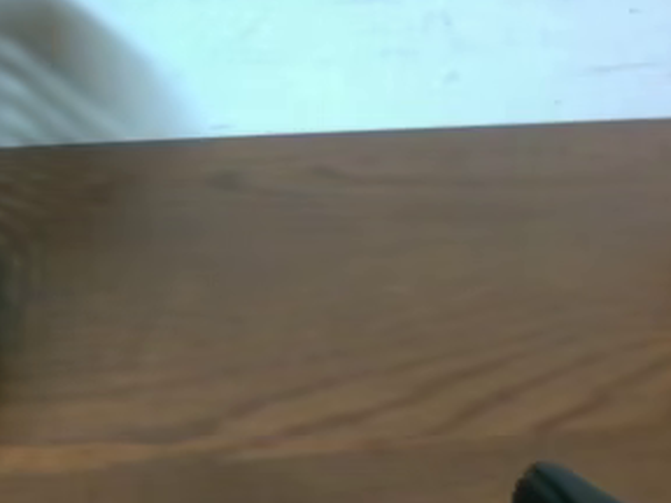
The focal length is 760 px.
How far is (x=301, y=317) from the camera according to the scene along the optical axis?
419 millimetres

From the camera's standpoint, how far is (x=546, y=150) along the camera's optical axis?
25.40 inches

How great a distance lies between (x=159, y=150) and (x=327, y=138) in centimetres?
13.9

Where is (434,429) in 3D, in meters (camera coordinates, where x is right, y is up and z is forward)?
(0.043, -0.081, 0.358)

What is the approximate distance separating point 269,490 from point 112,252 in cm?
20.5

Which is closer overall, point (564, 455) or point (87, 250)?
point (564, 455)

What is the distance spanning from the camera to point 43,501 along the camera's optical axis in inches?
11.51

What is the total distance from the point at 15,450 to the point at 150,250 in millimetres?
176

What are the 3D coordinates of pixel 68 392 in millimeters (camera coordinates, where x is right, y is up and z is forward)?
(-128, -68, 348)

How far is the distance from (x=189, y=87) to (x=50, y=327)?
0.893 feet

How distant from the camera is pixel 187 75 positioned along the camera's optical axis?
1.934ft

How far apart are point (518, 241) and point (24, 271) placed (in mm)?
313

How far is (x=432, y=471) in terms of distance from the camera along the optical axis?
0.336 m

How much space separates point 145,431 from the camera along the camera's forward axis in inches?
13.10

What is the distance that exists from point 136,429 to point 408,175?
0.322m

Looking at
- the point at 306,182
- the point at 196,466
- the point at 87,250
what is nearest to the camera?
the point at 196,466

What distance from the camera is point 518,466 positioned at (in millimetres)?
345

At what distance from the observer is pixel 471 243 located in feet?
1.667

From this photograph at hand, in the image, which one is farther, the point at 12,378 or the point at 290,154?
the point at 290,154

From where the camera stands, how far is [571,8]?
2.118 feet

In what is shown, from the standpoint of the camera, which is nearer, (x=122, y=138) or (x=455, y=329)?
(x=455, y=329)

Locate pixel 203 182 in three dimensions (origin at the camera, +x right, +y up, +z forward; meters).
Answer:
(-0.098, 0.051, 0.549)

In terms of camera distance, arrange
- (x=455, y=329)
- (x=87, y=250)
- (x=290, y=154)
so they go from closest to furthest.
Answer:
(x=455, y=329) → (x=87, y=250) → (x=290, y=154)
